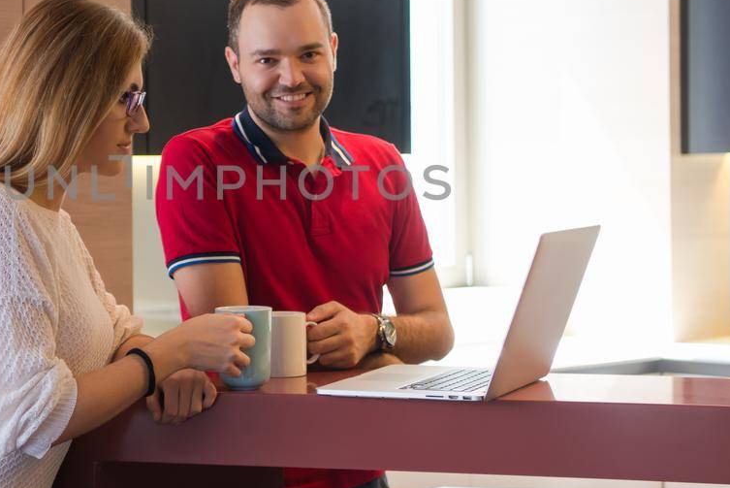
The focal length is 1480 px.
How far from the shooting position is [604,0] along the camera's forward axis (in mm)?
5574

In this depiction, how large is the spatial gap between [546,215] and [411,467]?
4.14 meters

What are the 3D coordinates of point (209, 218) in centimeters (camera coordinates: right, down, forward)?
(-23, -4, 223)

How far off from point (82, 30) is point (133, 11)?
7.03ft

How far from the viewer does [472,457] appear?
1730 mm

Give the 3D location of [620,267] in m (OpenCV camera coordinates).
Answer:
(0.94, 0.08, 5.62)

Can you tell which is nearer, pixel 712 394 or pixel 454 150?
pixel 712 394

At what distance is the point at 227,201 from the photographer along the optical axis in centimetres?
229

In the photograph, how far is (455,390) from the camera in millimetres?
1739

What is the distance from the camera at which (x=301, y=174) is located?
92.7 inches

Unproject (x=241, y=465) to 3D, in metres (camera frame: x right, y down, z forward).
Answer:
(-0.15, 0.27, 1.84)

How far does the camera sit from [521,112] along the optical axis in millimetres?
5864

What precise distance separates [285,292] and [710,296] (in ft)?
11.8

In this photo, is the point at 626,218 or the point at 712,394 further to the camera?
the point at 626,218

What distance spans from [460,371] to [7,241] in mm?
631

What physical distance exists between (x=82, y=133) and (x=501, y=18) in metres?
4.28

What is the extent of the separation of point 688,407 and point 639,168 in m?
3.92

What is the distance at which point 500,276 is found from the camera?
5972 mm

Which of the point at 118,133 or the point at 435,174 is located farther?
the point at 435,174

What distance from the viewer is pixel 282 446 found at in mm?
1761

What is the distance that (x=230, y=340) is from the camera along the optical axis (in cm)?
179
